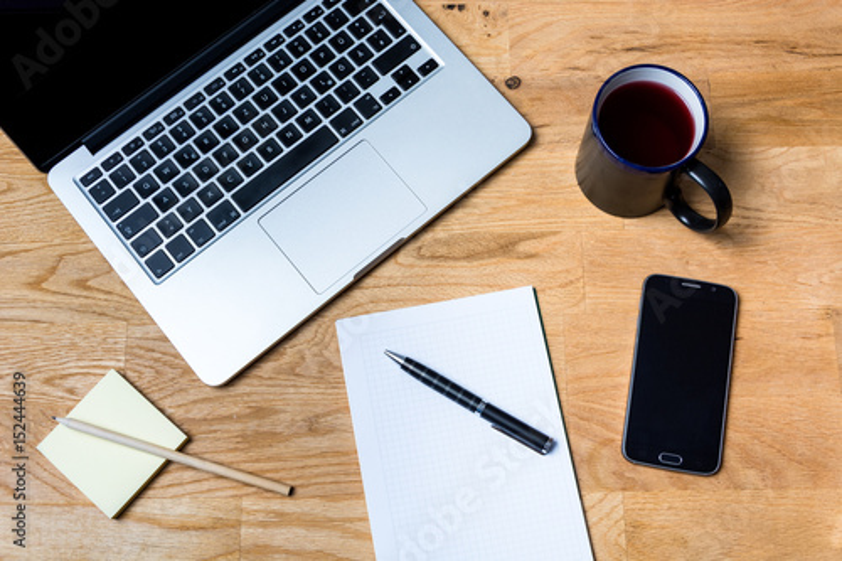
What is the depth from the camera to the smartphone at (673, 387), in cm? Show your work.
Edge pixels: (694, 279), (669, 469)
Real size across the view ≈ 19.2 cm
Apparent size = √((694 - 669)² + (469 - 279)²) = 192 px
Focal length ≈ 760 px
Distance = focal length × real size / apparent size = 760 × 19.2 / 192 = 76.0 cm
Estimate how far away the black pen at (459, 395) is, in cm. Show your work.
Edge pixels: (384, 353), (552, 449)
Real size across the view ≈ 19.2 cm
Apparent size = √((552 - 384)² + (449 - 353)²) = 193 px
Distance = focal length × real size / apparent size = 760 × 19.2 / 193 = 75.6 cm
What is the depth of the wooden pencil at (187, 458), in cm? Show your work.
Edge pixels: (53, 417), (292, 493)
Real size across the view ≈ 24.7 cm
Apparent size = √((292 - 53)² + (493 - 417)²) = 251 px
Distance = focal length × real size / apparent size = 760 × 24.7 / 251 = 74.8 cm
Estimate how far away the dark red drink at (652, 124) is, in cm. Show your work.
Edge pixels: (598, 124), (694, 124)
Real size across the view ≈ 9.3 cm
Apparent size = 694 - 598 = 96 px
Distance = focal length × real size / apparent size = 760 × 9.3 / 96 = 73.6 cm
